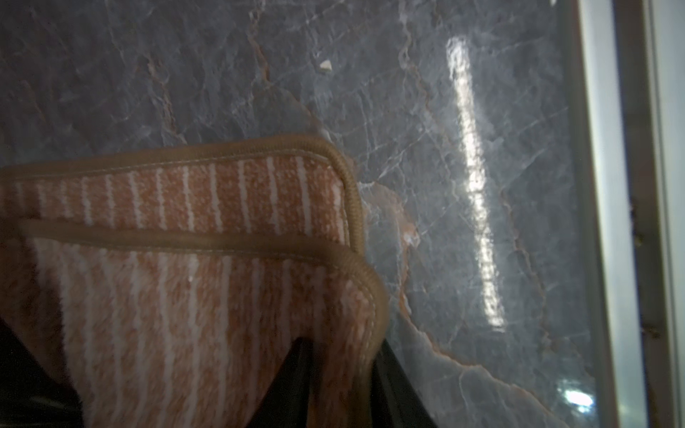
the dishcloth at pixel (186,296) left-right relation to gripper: left
